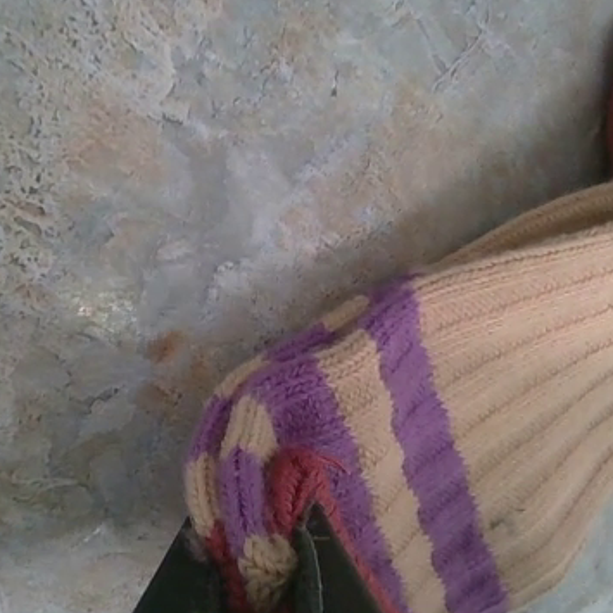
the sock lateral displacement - 4 centimetres to the right
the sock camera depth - 13 centimetres
